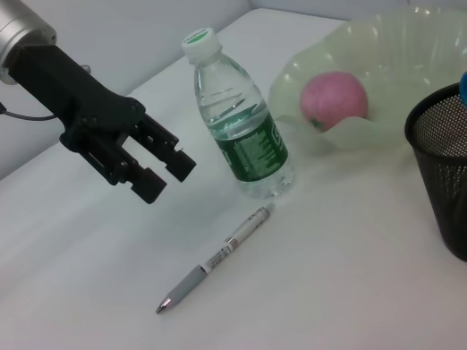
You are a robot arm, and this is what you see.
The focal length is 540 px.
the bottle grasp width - 2.3 inches
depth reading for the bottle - 19.7 inches
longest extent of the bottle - 7.2 inches
